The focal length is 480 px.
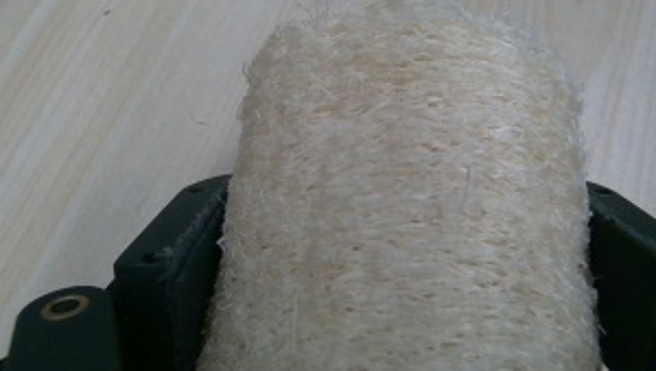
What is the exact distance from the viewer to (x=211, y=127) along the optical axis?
0.435 ft

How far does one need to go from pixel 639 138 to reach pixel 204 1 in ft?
0.45

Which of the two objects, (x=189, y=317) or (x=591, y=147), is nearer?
(x=189, y=317)

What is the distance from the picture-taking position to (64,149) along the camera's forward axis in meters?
0.13

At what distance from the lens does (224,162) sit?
129 mm

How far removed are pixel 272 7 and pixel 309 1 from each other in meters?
0.01

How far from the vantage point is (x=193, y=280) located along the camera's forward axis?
7.2 centimetres

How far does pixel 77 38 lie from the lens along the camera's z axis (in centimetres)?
14.5

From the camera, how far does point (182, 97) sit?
136mm

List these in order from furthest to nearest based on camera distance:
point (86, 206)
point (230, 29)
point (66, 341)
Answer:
point (230, 29)
point (86, 206)
point (66, 341)

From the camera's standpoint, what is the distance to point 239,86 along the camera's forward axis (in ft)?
0.45

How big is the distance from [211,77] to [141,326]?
0.09m

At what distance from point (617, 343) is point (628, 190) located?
0.210 ft

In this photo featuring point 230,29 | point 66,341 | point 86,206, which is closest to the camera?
point 66,341

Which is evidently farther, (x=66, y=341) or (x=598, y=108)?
(x=598, y=108)

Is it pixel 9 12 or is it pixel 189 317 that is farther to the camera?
pixel 9 12

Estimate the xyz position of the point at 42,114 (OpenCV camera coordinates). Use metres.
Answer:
(-0.080, -0.020, 0.135)

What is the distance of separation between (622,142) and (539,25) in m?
0.04

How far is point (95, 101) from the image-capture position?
136 mm

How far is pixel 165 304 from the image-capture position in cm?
6.7

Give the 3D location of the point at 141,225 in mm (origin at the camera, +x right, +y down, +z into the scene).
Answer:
(-47, 10, 122)

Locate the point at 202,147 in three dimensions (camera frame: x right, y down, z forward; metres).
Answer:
(-0.034, -0.010, 0.131)
